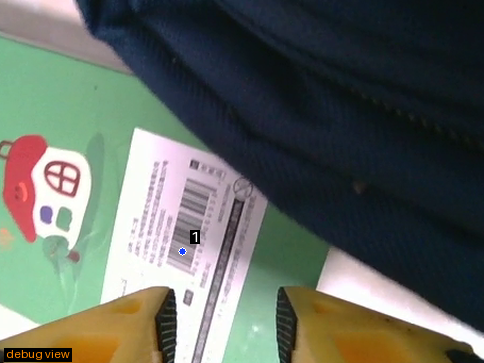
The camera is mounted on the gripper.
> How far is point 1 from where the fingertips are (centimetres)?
2.5 centimeters
